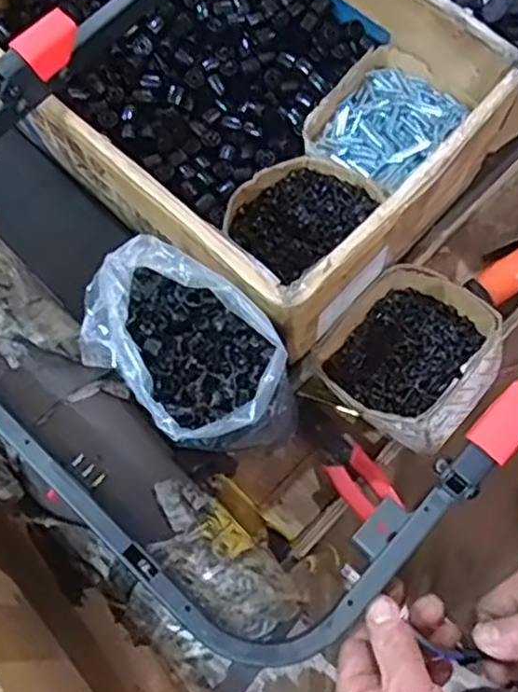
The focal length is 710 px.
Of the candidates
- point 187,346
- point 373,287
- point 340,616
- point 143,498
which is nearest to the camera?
point 340,616

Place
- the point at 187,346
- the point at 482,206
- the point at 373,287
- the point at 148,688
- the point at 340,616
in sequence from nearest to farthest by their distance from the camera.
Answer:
1. the point at 340,616
2. the point at 187,346
3. the point at 148,688
4. the point at 373,287
5. the point at 482,206

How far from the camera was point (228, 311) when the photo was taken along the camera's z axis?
1.958ft

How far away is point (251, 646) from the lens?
46.9 cm

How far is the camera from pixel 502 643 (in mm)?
479

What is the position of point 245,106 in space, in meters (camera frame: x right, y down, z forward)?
(-0.015, -0.274, 0.799)

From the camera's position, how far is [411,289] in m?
0.76

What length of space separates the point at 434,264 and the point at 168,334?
37.2 cm

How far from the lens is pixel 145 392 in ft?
1.86

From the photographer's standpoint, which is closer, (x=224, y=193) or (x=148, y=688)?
(x=148, y=688)

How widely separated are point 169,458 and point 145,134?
0.38 metres

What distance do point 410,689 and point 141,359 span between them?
0.986ft

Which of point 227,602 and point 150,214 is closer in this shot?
point 227,602

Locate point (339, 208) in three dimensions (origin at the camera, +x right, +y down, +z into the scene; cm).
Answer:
(8.3, -14.2, 72.3)

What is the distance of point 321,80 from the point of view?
2.588 ft

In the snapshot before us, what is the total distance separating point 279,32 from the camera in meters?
0.79

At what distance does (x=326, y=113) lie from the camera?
2.443ft

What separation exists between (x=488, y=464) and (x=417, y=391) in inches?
9.37

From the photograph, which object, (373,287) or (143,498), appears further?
(373,287)

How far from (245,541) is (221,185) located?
38.8 centimetres

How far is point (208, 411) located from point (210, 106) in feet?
1.33

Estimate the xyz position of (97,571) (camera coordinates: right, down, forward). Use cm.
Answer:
(-11.9, 16.5, 53.1)

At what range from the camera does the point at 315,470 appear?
29.86 inches
